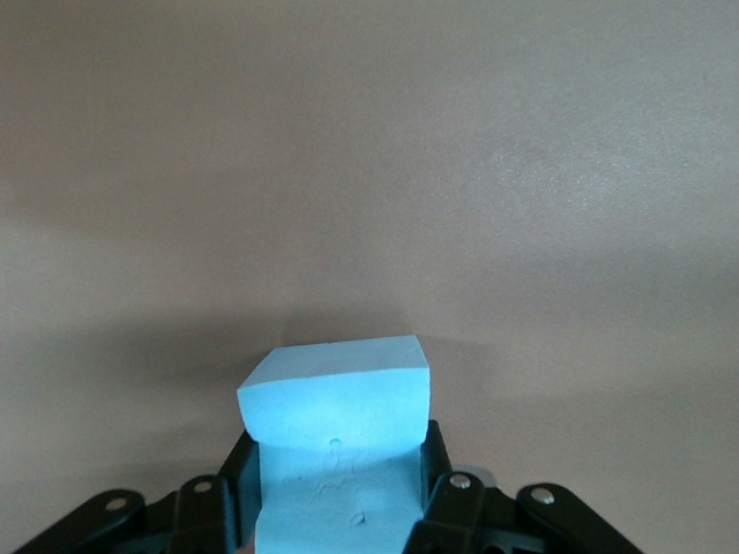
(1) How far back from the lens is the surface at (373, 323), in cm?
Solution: 19.5
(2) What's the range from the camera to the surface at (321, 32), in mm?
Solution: 190
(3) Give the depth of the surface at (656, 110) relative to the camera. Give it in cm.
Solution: 18.5
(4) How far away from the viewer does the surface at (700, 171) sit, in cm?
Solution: 18.5
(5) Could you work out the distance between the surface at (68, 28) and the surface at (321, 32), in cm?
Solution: 11.3
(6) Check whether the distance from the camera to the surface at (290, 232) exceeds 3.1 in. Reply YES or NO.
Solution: YES
